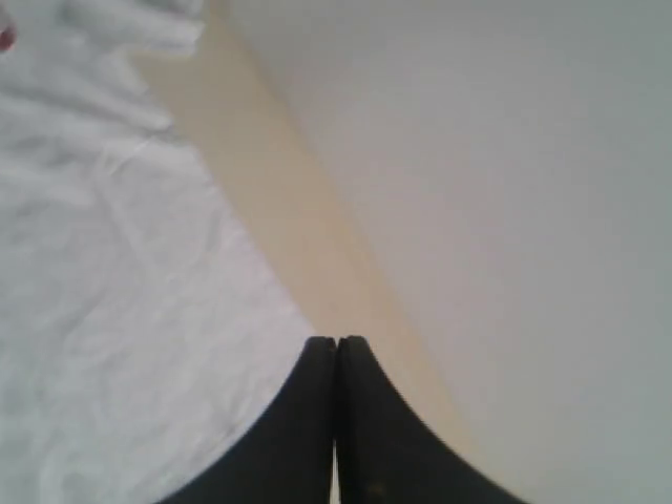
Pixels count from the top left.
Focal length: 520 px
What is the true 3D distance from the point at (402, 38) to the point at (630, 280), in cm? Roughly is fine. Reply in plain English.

roughly 29 cm

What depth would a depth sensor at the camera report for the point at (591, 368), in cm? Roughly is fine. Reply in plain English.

Around 51 cm.

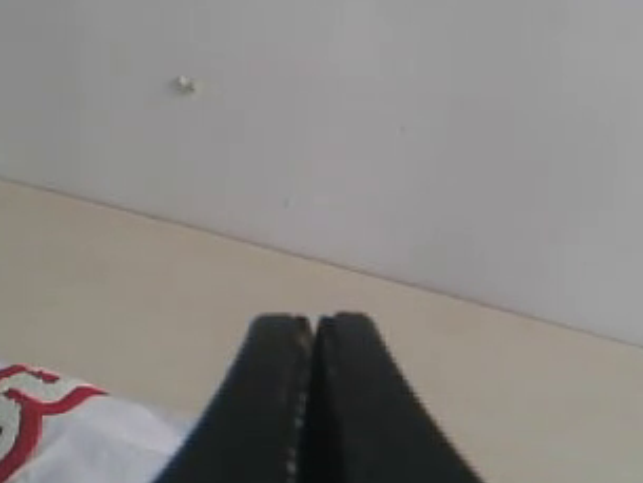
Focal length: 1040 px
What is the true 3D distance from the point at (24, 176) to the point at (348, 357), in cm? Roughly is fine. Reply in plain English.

roughly 84 cm

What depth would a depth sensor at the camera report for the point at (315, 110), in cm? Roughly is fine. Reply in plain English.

Around 73 cm.

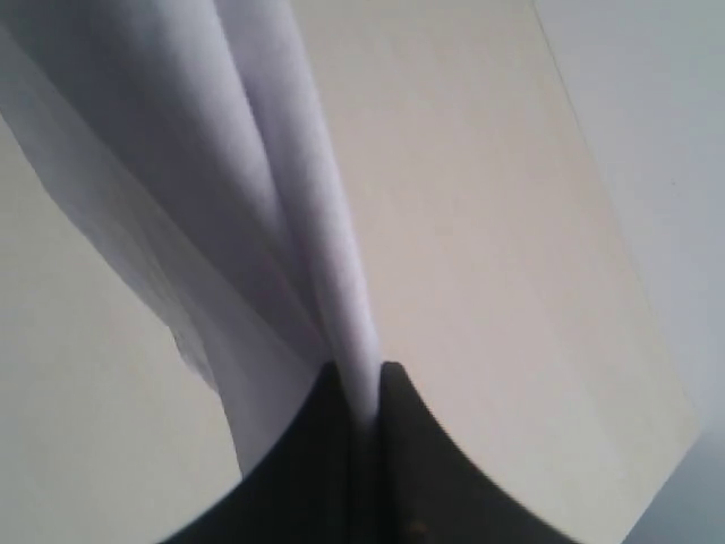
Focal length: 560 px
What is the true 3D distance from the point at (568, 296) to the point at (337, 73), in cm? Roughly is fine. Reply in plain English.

roughly 34 cm

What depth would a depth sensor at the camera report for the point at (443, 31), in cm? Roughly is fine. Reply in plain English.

Around 55 cm.

